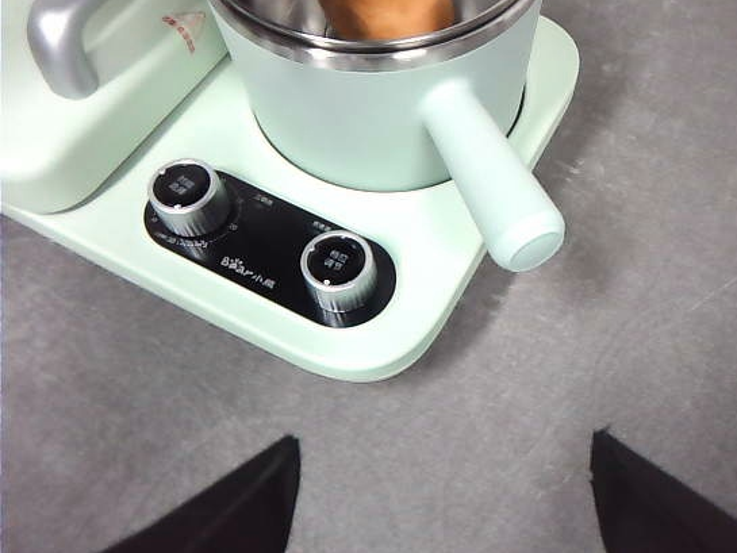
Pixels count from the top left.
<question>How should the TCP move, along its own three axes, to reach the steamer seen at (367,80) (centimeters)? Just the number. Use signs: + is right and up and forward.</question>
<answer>-3.2, 6.8, 16.3</answer>
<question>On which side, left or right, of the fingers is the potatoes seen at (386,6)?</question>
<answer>left</answer>
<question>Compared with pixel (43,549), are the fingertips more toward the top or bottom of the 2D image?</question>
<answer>Top.</answer>
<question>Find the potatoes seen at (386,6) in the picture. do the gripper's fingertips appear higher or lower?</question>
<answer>Lower.</answer>
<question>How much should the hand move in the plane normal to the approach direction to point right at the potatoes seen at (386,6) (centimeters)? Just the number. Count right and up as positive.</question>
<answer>-2.6, 9.9</answer>
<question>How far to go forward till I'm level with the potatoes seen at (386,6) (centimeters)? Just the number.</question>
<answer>19.8</answer>
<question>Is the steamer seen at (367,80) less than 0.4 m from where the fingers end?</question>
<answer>Yes.</answer>
